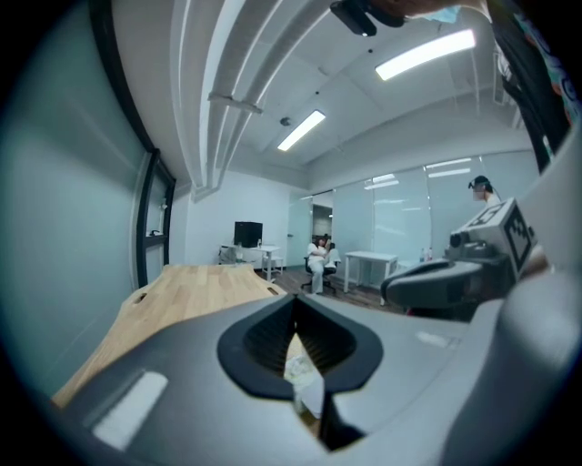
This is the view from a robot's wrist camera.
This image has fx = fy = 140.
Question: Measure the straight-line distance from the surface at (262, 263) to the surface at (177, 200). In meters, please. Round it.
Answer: Approximately 2.44 meters.

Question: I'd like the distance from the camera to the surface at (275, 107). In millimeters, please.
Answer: Approximately 2155 millimeters.

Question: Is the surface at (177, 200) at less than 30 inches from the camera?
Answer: No.

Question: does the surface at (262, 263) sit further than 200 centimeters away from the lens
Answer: Yes.

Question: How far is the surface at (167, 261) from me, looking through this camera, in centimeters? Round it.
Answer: Approximately 163 centimeters.

